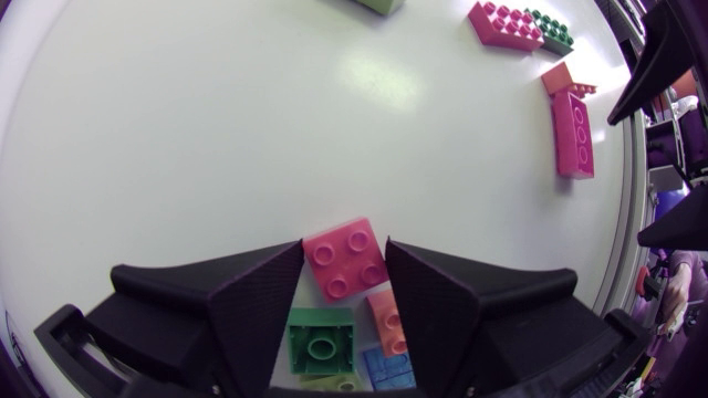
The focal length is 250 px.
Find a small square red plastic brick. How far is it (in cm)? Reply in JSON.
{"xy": [343, 252], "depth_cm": 10.4}
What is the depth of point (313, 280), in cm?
12.2
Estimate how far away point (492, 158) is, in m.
0.136
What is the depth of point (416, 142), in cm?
13.3
